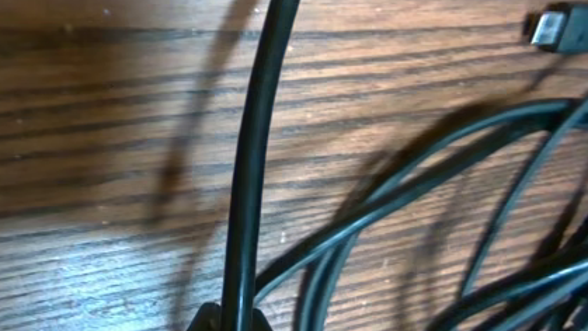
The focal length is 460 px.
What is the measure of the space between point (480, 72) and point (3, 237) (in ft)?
0.398

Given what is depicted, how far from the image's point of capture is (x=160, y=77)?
92 millimetres

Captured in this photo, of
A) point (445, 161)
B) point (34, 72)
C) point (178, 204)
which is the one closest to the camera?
point (34, 72)

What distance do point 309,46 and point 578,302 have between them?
0.434ft

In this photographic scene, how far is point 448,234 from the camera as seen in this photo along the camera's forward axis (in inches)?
5.58

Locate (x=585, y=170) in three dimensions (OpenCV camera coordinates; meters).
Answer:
(0.091, 0.002, 0.155)

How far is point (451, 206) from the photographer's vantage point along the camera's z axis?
0.138m

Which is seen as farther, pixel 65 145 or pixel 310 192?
pixel 310 192

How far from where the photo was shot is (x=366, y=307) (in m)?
0.140

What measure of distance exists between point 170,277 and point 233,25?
0.200 feet

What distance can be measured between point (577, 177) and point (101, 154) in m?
0.144

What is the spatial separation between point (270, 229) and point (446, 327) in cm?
7.4

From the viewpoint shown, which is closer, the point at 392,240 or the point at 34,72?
the point at 34,72

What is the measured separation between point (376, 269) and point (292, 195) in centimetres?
3.9

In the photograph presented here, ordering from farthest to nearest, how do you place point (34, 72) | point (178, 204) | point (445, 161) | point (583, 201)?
point (583, 201) > point (445, 161) > point (178, 204) > point (34, 72)

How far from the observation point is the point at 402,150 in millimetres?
123

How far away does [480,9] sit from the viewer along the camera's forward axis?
118 millimetres

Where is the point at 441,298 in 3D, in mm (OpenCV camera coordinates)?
(46, 42, 151)

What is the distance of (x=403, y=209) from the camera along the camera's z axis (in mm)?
131

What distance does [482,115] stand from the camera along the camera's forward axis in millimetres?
128

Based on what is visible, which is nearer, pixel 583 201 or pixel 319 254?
pixel 319 254

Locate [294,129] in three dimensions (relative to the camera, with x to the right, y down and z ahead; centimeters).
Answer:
(0.0, -0.8, 10.8)

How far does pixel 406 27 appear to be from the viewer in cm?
11.1
